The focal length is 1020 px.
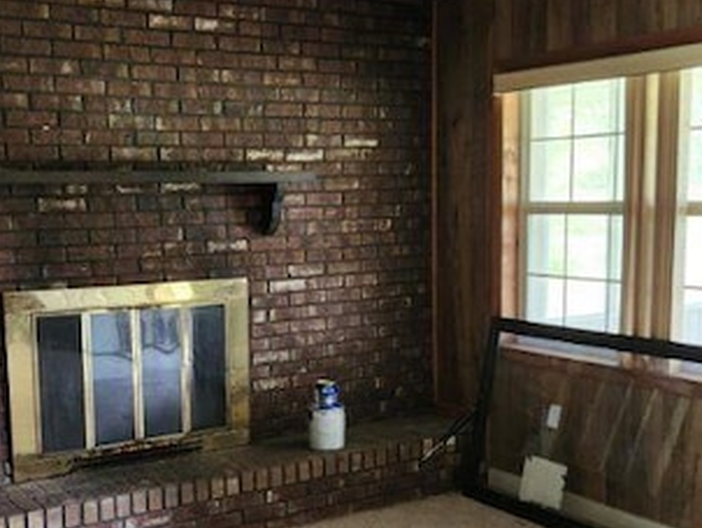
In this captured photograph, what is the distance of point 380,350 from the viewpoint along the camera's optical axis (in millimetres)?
4975

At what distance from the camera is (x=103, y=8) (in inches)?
164

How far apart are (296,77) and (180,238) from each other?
0.92 metres

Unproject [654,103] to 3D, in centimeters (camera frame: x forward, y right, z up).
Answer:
(403, 118, 61)

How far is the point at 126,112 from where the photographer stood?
4239 mm

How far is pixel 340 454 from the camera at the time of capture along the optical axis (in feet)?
14.5

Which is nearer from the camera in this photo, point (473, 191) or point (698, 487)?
point (698, 487)

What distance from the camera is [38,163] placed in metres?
4.04

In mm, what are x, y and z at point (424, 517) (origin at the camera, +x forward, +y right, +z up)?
(4381, 322, -1111)

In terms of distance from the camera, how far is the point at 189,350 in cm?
441

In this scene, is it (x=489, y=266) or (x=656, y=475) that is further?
(x=489, y=266)

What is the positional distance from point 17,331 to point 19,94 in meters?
0.92

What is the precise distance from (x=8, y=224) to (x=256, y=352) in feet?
4.04

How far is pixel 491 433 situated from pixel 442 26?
6.43 feet

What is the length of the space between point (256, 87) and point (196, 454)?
1639 mm

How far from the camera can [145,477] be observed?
4059 mm

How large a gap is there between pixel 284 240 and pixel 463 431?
4.00 ft

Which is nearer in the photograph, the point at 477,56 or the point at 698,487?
the point at 698,487

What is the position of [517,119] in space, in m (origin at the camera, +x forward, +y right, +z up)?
(4.69, 0.75, 0.64)

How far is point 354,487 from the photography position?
4.44m

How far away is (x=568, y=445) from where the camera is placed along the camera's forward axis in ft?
14.3
